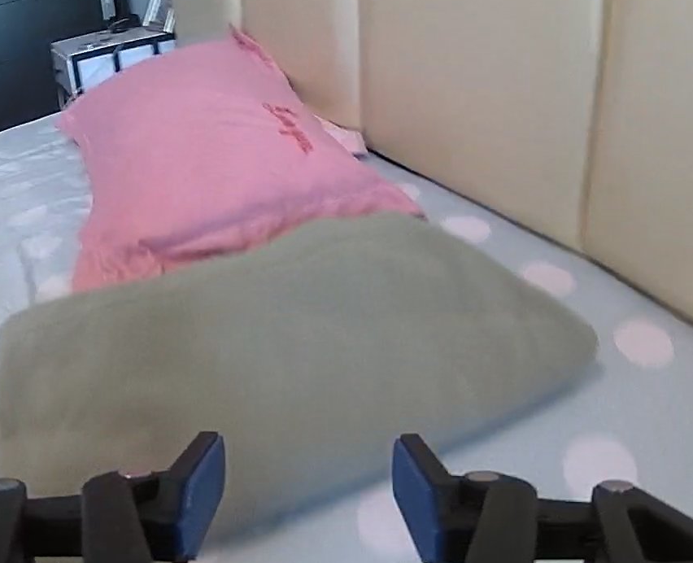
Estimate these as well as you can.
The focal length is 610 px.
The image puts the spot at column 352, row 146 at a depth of 103.7 cm.
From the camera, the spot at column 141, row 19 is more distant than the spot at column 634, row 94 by 148.5 cm.
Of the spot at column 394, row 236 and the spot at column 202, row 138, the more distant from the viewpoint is the spot at column 202, row 138.
